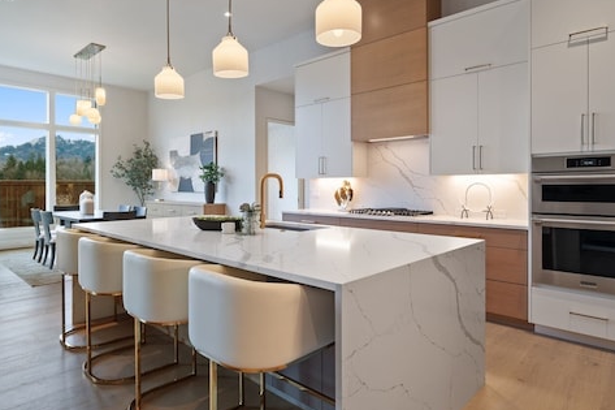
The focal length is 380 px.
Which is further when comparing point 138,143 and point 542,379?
point 138,143

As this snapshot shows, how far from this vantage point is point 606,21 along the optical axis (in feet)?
8.57

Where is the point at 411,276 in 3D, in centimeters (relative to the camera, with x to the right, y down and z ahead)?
(41, 28, 155)

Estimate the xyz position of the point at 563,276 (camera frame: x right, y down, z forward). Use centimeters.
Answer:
(182, 50, 286)

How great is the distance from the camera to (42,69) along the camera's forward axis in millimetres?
6651

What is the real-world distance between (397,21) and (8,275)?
218 inches

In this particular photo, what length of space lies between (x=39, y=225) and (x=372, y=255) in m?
5.73

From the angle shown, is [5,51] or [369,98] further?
[5,51]

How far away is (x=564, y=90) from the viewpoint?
2793 mm

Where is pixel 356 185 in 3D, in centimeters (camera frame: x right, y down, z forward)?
(59, -25, 469)

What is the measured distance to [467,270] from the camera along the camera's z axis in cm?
198

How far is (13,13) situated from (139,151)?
384 cm

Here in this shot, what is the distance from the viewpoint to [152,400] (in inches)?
81.1

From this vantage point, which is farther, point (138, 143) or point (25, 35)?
point (138, 143)

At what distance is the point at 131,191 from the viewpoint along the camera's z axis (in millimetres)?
8259

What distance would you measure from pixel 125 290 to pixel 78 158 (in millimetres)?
6899

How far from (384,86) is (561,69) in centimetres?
155

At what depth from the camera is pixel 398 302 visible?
4.85ft

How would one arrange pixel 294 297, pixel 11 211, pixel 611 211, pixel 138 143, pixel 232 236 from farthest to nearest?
pixel 138 143 → pixel 11 211 → pixel 611 211 → pixel 232 236 → pixel 294 297

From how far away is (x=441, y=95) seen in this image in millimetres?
3615

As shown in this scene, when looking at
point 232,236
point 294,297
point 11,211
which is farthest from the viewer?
point 11,211

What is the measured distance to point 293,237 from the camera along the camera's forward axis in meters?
2.19

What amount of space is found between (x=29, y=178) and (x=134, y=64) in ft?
9.83
